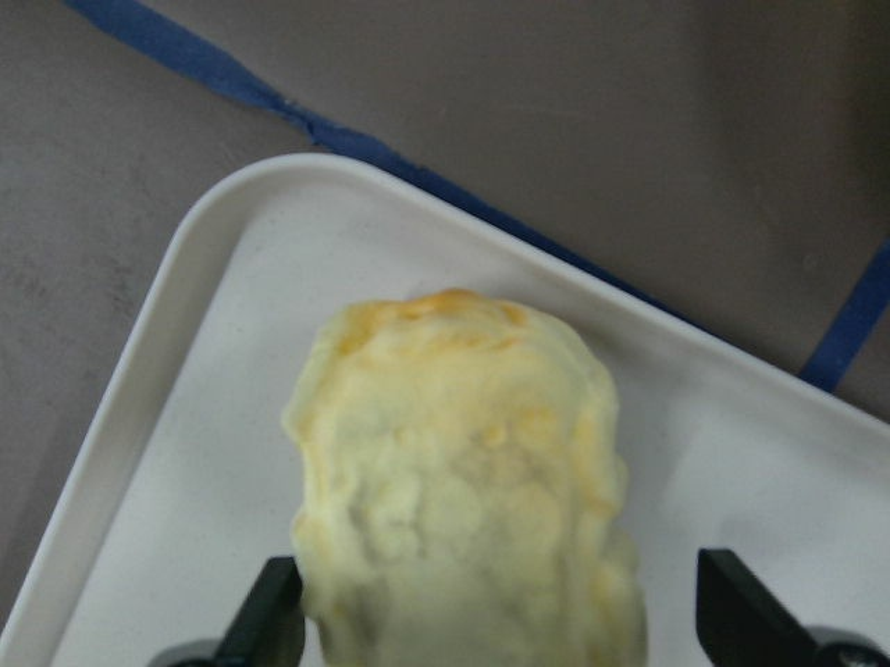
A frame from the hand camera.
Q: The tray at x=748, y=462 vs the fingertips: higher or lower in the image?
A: Higher
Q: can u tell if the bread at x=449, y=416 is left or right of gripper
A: Left
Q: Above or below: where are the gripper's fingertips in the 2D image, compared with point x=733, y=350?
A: Below
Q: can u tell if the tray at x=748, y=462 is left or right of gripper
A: Right
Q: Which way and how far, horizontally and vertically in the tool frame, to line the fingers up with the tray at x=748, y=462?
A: Right by 64 millimeters, then up by 25 millimeters
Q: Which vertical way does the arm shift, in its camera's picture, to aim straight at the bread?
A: Up
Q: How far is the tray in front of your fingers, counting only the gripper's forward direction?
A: Approximately 6 millimeters
